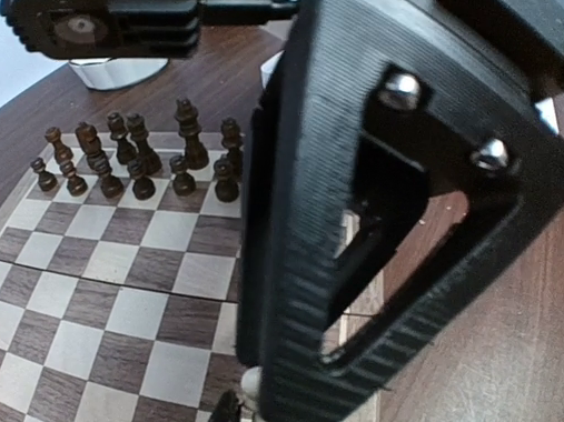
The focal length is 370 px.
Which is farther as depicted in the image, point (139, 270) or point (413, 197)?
point (139, 270)

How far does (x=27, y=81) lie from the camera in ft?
1.531

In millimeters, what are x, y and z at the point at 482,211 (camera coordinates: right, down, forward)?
(41, 0, 69)

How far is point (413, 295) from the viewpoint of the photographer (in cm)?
6.6

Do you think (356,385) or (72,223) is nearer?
(356,385)

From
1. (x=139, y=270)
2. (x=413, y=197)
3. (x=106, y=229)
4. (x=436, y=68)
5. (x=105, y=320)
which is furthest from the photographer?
(x=106, y=229)

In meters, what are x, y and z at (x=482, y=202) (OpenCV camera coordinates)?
(0.042, -0.002, 0.071)

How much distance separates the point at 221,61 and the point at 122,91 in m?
0.125

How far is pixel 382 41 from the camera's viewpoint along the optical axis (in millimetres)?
53

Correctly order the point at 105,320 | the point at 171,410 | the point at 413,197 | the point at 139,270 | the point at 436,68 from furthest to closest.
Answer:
the point at 139,270, the point at 105,320, the point at 171,410, the point at 413,197, the point at 436,68

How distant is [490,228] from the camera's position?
64mm

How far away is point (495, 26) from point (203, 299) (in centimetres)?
17.8

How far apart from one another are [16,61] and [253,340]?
58.0cm

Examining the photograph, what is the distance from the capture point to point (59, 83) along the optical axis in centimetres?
44.0

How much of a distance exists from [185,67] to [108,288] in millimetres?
320

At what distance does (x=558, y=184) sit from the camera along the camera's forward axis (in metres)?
0.060

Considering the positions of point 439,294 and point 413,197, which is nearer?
point 439,294

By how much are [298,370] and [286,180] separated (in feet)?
0.108

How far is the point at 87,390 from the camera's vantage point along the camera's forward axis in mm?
156

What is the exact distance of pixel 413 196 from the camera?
11.5cm

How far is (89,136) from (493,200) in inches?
10.47

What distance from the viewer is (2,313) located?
0.183m

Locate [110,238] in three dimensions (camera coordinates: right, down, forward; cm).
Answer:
(-10.9, 1.7, 22.1)
